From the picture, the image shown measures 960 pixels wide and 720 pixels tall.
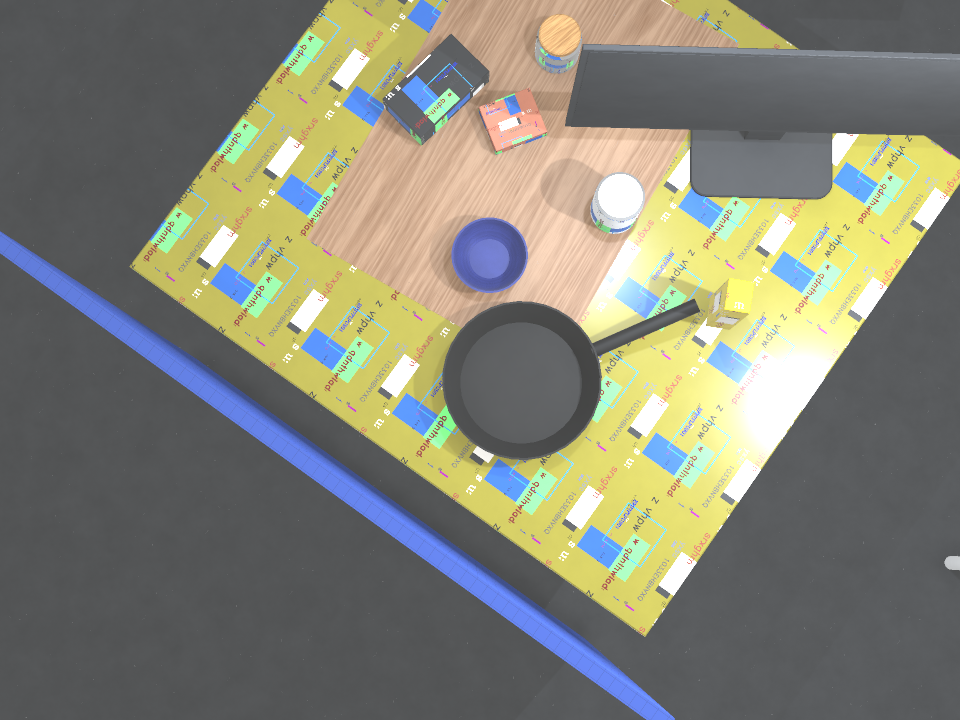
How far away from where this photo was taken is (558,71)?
8.227 ft

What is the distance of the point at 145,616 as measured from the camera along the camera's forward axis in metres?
3.31

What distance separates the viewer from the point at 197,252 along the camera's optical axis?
2.49 meters

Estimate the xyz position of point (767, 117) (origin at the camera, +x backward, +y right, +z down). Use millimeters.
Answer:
(-2336, 415, -350)

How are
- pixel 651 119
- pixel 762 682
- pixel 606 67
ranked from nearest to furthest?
1. pixel 606 67
2. pixel 651 119
3. pixel 762 682

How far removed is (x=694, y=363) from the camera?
2478 mm

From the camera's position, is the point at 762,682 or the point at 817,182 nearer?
the point at 817,182

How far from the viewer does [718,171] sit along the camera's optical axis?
8.201ft

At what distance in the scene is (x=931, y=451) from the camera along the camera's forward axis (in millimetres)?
3351

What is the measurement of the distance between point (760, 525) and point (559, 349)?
1036 millimetres

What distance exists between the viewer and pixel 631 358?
247.8 cm

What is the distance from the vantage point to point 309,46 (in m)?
2.53

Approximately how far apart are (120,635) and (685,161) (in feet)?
5.18

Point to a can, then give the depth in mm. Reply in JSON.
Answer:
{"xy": [617, 202], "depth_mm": 2392}

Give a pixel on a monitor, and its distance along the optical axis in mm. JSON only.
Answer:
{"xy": [765, 107], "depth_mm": 2283}

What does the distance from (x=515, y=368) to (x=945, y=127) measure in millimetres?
727

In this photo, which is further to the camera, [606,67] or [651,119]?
[651,119]

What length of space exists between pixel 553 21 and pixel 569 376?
1.761 feet

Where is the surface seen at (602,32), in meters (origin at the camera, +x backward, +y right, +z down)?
(-2.533, 0.192, -0.513)
